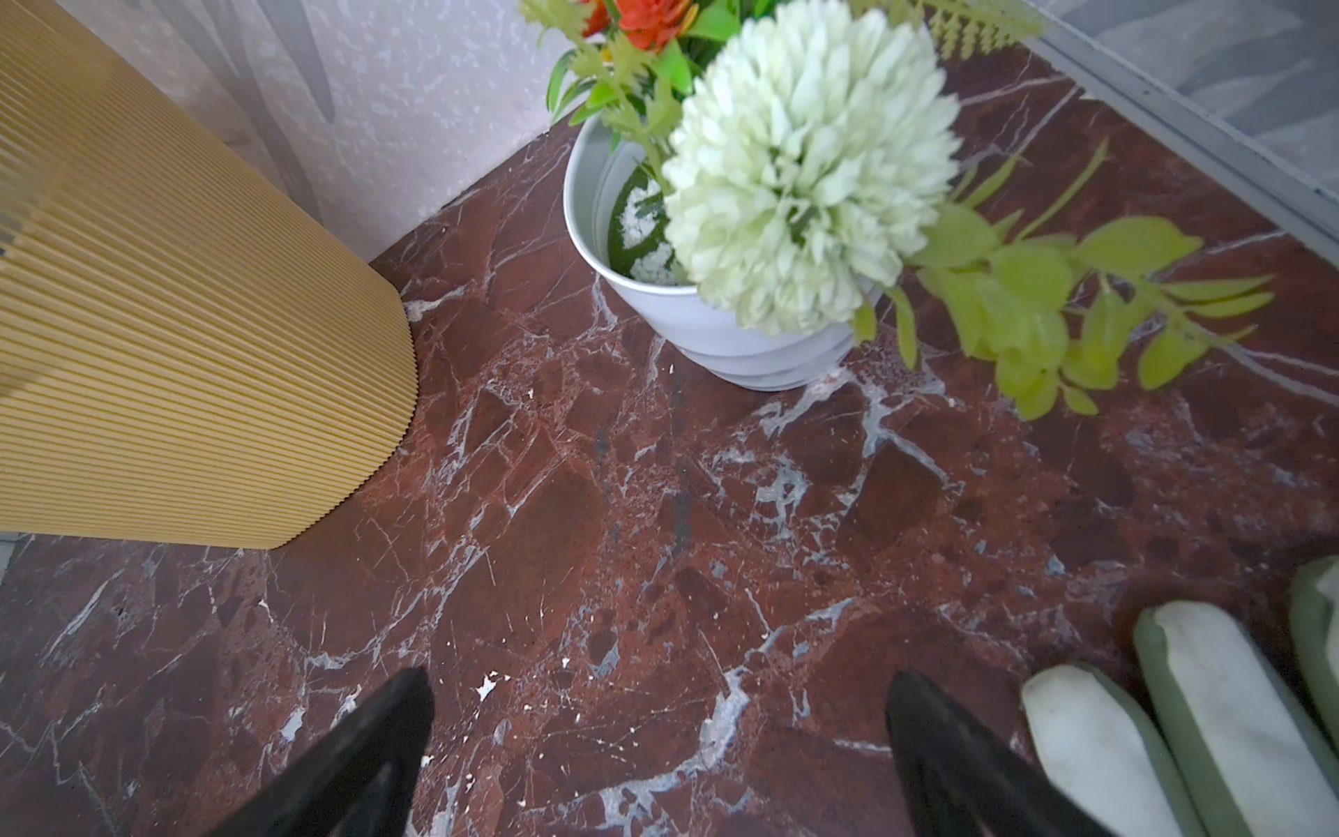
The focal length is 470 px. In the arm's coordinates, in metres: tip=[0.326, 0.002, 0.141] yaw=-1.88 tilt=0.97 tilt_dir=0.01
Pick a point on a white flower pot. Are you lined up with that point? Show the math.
White flower pot: pixel (760, 361)
Going straight down, the gripper lands at: (776, 672)
Error right in the picture ≈ 0.018 m, after correcting for the viewing angle (in raw pixels, the point is left of the landing spot)
Error up in the picture ≈ 0.108 m
Picture right, in the arm's axes = (cos(yaw), sin(yaw)) = (cos(-1.88), sin(-1.88)) = (-0.304, -0.953)
Picture up, in the arm's axes = (-sin(yaw), cos(yaw)) = (0.953, -0.304)
Move = error right × picture right + error up × picture up = 0.018 × (-0.304, -0.953) + 0.108 × (0.953, -0.304) = (0.097, -0.050) m
New position = tip + move = (0.326, 0.002) + (0.097, -0.050) = (0.423, -0.048) m
Length of the move = √(0.097² + (-0.050)²) = 0.109 m
Lined up (within 0.02 m)? 0.109 ≥ 0.02, so no
